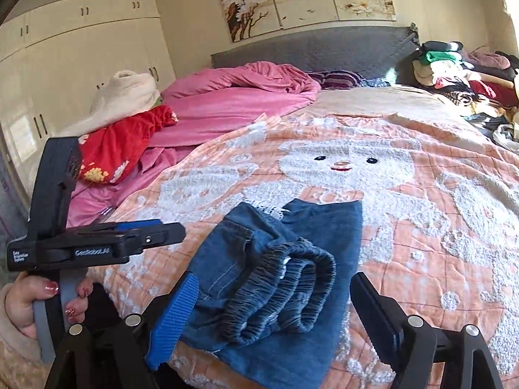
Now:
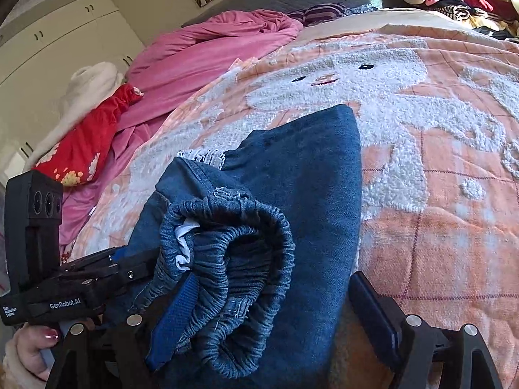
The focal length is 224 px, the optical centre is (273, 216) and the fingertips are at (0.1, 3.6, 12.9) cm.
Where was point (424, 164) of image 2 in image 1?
[394, 240]
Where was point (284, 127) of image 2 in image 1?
[323, 207]
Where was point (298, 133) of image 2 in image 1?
[332, 212]
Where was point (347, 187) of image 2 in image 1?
[354, 247]
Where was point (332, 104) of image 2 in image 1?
[345, 191]
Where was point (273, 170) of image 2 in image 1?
[313, 230]
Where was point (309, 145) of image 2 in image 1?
[337, 221]
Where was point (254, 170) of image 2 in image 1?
[301, 227]
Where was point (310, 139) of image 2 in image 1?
[338, 218]
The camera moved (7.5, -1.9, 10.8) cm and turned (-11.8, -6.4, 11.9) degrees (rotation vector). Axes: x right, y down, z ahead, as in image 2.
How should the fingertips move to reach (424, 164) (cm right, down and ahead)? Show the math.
Same point in image 1: (394, 240)
Lens distortion: too large to triangulate
Estimated depth ~ 11.9 cm
Right of the camera ~ 9.8 cm
Down from the camera ~ -3.4 cm
From the fingertips = (right, down, depth) - fingertips = (9.8, -3.4, 11.9) - (0.1, 3.6, 12.9) = (9.7, -7.0, -1.0) cm
Between the fingers? no
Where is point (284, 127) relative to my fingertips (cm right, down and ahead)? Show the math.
Same point in image 1: (323, 207)
Lens distortion: small
Corrected for the turn = (323, 207) rotated by (11.8, 6.4, -11.9) degrees = (344, 145)
Disparity in x = 344 - 284 = 60 px
Pixels from centre = 344 - 273 = 71 px
Depth = (focal length * move right - pixels from centre * move ahead) / disparity = (224 * 7.5 - 71 * 10.8) / 60 = (1680 - 766.8) / 60 = 913.2 / 60 = 15.2 cm
Right of the camera ~ 0.8 cm
Down from the camera ~ -6.4 cm
From the fingertips = (right, down, depth) - fingertips = (0.8, -6.4, 15.2) - (0.1, 3.6, 12.9) = (0.7, -10.0, 2.3) cm
Between the fingers? no
